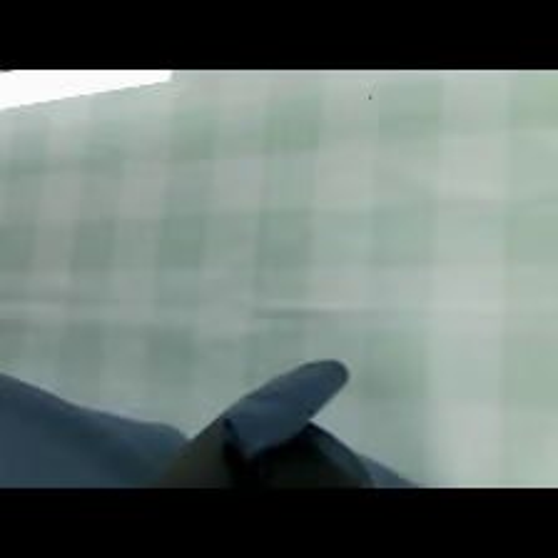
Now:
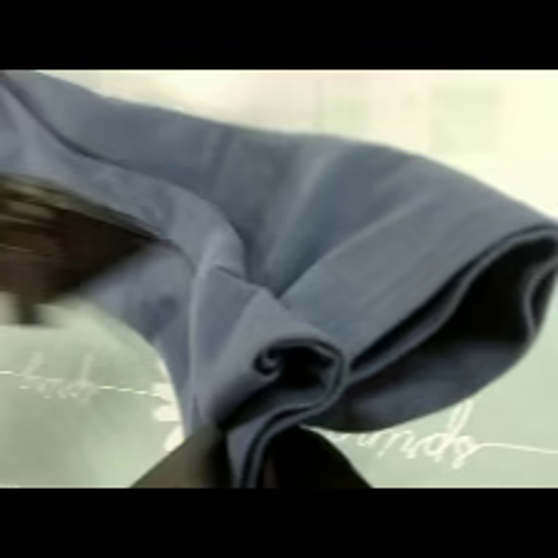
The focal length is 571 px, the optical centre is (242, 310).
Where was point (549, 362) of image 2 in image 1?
out of view
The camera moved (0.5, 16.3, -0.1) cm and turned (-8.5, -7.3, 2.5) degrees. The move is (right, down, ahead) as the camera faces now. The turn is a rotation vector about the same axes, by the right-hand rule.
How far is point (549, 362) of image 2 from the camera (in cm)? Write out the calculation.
Same point in image 1: out of view, so can't triangulate
Depth by eye ≈ 32.9 cm
